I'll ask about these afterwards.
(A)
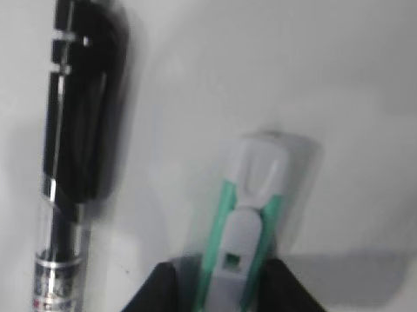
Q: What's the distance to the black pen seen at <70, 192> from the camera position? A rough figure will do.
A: 107 mm
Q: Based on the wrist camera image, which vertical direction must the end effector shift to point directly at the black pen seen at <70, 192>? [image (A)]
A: up
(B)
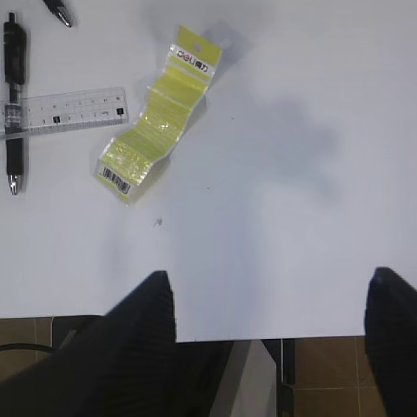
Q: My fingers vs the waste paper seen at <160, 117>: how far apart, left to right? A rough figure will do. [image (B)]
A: left by 80 mm
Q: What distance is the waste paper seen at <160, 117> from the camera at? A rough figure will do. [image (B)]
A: 342 mm
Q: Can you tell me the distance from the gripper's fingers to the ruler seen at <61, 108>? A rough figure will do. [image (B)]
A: 300 mm
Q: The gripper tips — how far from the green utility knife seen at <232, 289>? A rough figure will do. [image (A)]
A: 16 mm
